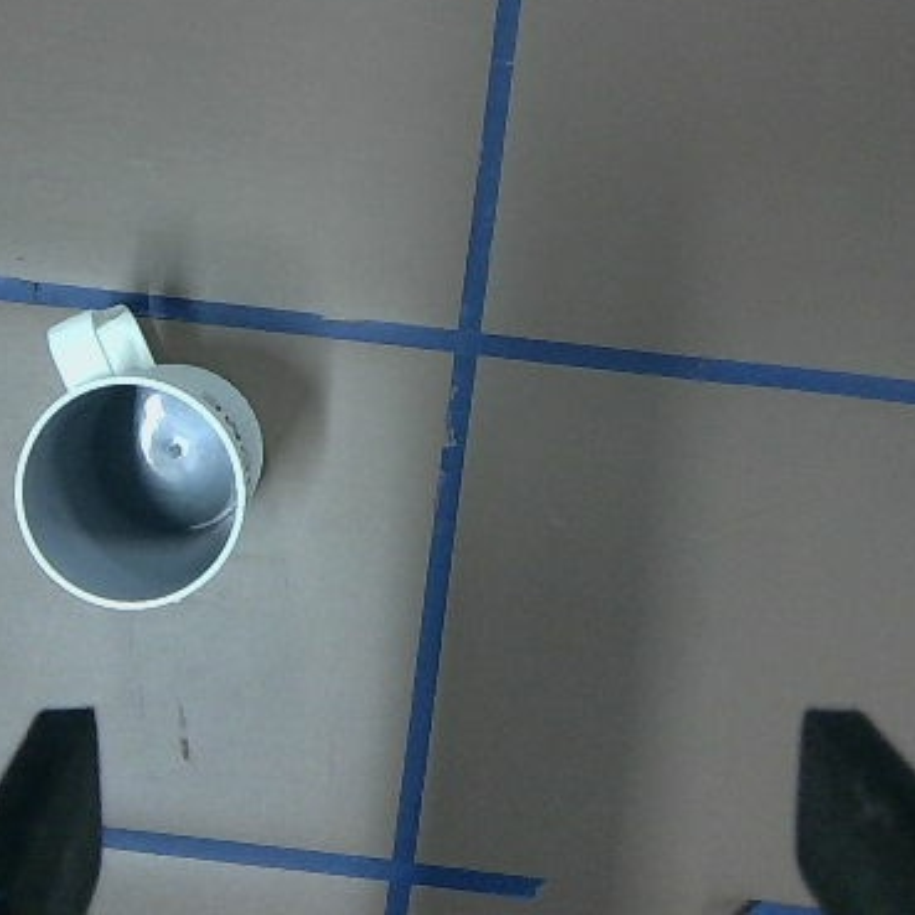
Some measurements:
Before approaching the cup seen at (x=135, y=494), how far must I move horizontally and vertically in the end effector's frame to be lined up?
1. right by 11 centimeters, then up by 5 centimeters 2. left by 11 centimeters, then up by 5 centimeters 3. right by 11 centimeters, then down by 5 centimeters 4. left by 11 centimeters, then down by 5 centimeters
4

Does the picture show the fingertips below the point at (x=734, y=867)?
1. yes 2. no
2

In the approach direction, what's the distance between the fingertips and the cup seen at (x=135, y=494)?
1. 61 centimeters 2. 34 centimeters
2

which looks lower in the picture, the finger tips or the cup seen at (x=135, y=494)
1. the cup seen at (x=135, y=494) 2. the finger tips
2

